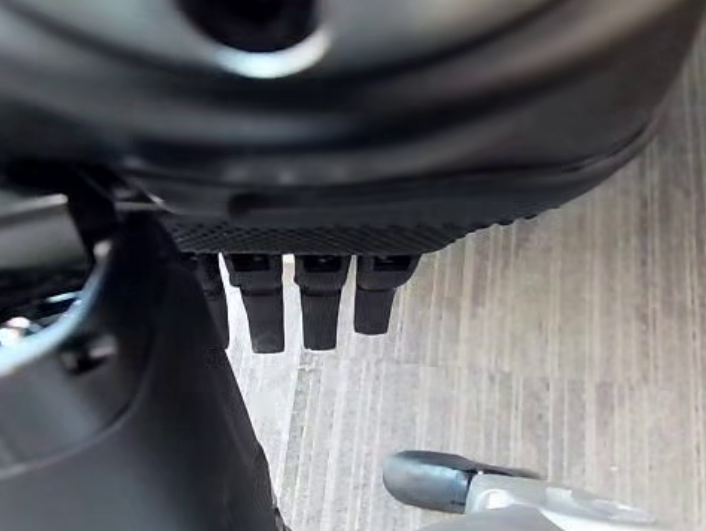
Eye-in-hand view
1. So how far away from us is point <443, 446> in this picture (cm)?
63.4
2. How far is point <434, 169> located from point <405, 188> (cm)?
0.5
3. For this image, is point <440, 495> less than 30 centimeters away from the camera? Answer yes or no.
No
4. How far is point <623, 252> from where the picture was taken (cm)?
66.5
